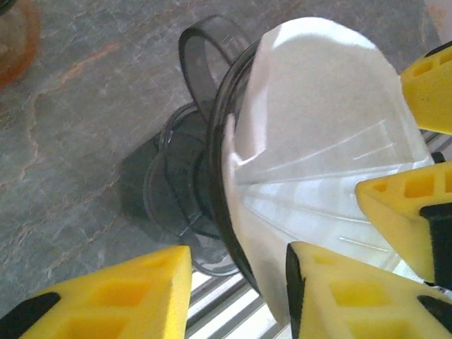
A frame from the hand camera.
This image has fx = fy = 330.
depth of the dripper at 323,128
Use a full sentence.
The dripper at 323,128 appears at a camera distance of 160 millimeters.
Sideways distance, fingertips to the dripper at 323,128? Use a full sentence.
The horizontal offset in the image from the tool tip to the dripper at 323,128 is 40 millimeters to the right.
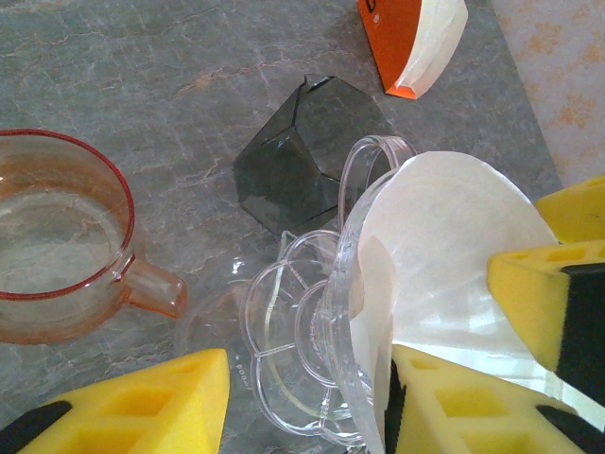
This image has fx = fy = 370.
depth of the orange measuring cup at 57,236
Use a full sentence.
The orange measuring cup at 57,236 appears at a camera distance of 229 millimeters.
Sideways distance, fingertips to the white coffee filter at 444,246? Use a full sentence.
The horizontal offset in the image from the tool tip to the white coffee filter at 444,246 is 54 millimeters to the right.
